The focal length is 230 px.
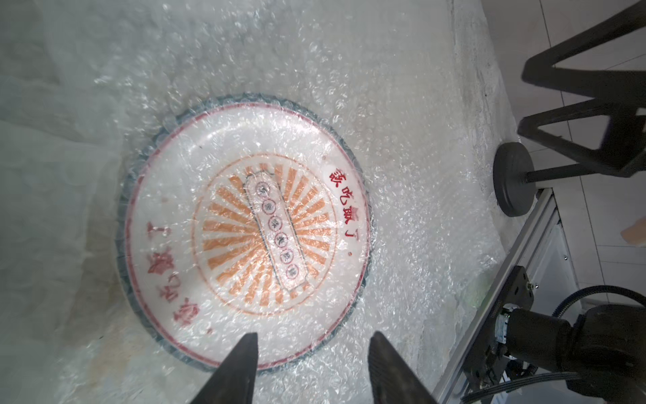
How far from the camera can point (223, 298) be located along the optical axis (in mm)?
147

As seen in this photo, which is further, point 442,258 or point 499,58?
point 499,58

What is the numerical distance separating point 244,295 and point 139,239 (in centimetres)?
7.0

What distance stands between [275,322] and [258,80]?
0.541ft

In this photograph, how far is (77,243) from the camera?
11.6 cm

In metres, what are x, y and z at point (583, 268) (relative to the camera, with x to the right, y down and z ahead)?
(0.558, 0.124, 0.473)

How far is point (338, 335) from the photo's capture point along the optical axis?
7.45 inches

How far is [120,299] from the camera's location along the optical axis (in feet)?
0.40

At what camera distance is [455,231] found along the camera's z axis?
28.0cm

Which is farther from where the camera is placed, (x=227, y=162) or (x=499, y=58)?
(x=499, y=58)

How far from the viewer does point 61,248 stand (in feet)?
0.37

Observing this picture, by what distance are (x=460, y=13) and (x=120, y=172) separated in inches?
16.41

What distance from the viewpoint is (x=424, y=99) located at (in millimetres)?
261

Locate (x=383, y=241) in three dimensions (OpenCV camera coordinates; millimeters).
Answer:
(62, 34, 219)

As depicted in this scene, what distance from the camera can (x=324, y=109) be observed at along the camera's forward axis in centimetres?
19.1

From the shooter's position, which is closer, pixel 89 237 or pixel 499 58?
pixel 89 237

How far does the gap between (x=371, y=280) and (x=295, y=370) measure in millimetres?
92
